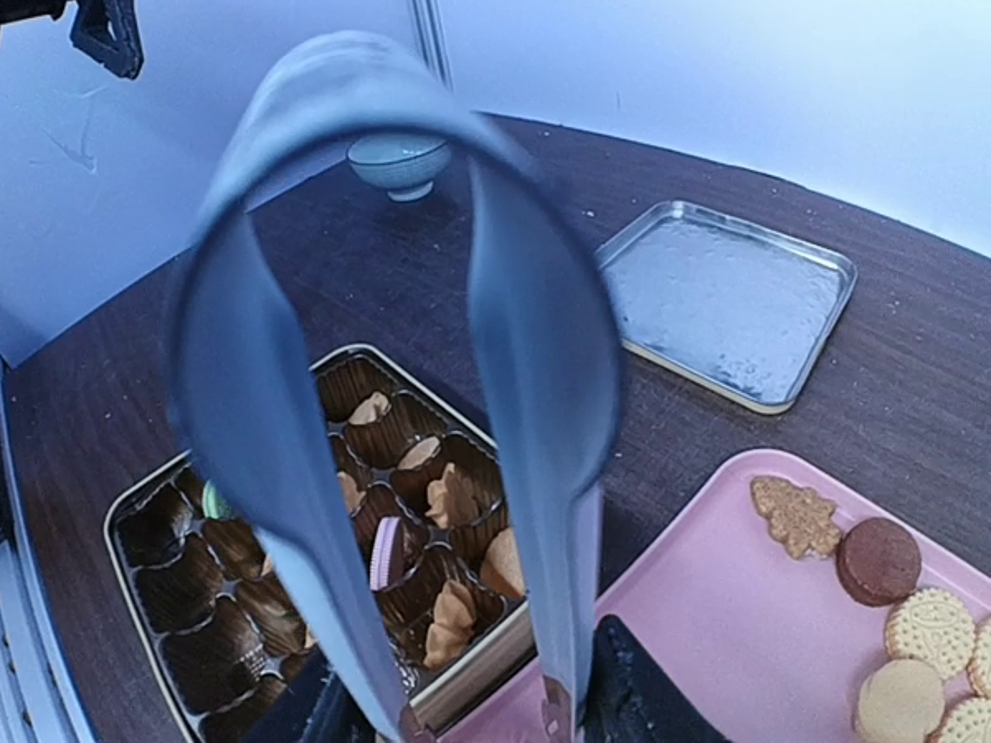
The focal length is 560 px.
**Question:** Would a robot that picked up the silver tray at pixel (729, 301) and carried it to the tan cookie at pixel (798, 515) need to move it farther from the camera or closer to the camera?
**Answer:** Closer.

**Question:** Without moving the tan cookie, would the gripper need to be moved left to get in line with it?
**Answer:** No.

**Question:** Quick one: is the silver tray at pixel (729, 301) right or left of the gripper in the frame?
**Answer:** Right.

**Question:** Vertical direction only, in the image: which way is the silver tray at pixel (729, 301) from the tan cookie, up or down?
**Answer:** Up.

